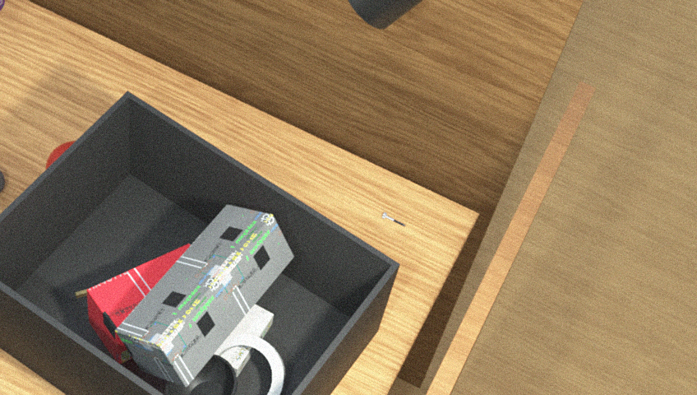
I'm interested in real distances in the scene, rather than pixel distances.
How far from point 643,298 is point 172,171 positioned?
1.365m

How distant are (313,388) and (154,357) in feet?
0.591

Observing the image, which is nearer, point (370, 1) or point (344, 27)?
point (370, 1)

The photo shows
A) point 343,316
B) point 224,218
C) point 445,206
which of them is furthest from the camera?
point 445,206

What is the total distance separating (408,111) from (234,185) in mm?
399

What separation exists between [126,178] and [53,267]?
161 millimetres

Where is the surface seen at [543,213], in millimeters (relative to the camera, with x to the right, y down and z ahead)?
(422, 35, 2759)

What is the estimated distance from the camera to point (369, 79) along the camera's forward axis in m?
1.855

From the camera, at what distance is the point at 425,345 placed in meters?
2.357

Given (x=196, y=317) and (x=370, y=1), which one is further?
(x=370, y=1)

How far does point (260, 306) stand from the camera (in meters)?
1.616

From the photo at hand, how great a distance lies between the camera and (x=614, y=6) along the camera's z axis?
3.126 m

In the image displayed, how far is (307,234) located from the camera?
1540 millimetres

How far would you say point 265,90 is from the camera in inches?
78.27

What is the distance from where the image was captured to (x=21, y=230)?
1504 mm

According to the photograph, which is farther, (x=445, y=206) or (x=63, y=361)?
(x=445, y=206)

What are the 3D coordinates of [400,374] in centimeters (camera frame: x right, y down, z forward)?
(10.1, 34.3, 248.2)

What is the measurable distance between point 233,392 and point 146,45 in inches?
30.18

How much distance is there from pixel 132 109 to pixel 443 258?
45.2cm

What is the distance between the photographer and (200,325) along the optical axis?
1.406 meters

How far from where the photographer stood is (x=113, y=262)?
63.87 inches

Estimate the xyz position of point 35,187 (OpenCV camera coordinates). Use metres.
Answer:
(-0.361, -0.012, 1.473)

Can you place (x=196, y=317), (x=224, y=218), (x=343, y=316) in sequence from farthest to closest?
1. (x=343, y=316)
2. (x=224, y=218)
3. (x=196, y=317)
